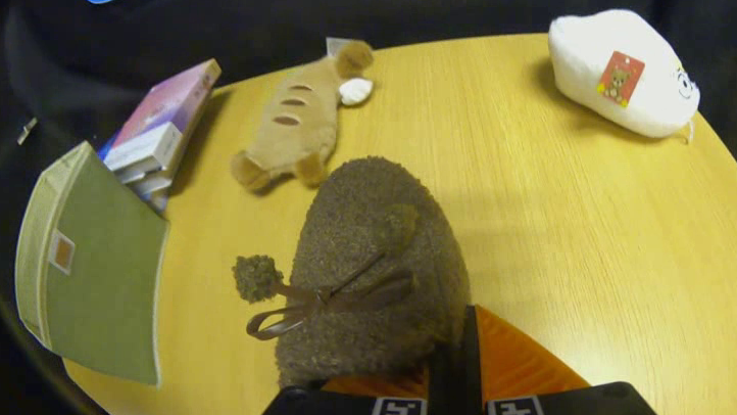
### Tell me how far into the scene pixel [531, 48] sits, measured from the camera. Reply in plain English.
Pixel [531, 48] sits 43 centimetres from the camera.

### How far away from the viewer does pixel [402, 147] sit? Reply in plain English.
In camera coordinates, pixel [402, 147] has a depth of 37 centimetres.

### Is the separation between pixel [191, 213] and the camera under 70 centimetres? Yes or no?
Yes

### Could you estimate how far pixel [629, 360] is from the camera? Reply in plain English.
From the lens, pixel [629, 360] is about 18 centimetres away.

